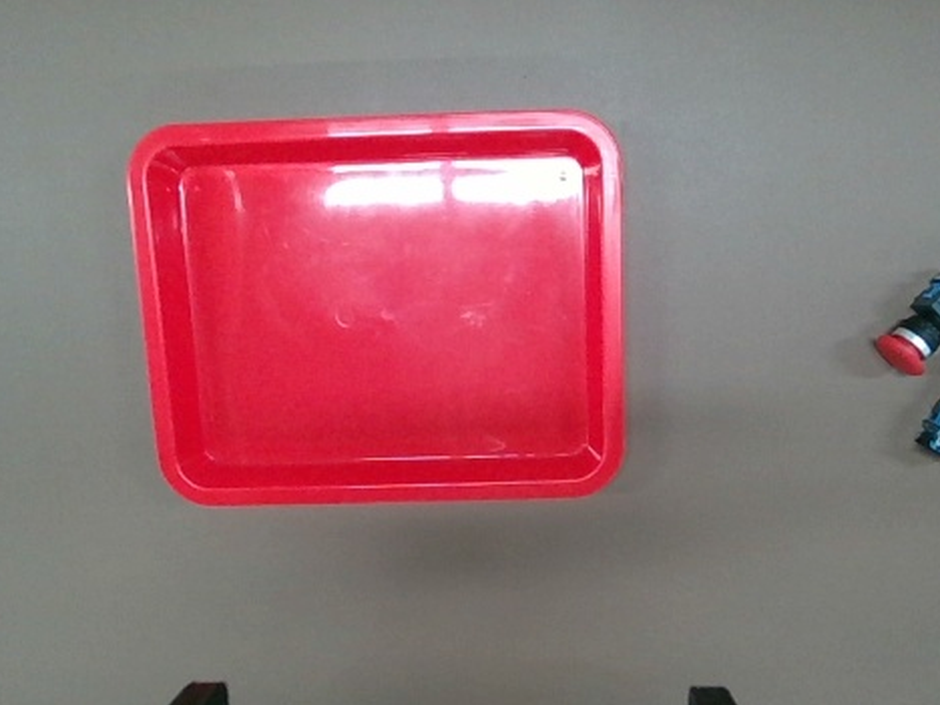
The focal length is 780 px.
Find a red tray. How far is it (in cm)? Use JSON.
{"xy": [380, 306], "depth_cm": 56.0}
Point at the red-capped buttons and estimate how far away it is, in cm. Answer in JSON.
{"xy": [930, 316], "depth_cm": 53.6}
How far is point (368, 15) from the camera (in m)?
0.525
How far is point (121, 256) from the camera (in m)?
0.556
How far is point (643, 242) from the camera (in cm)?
55.1
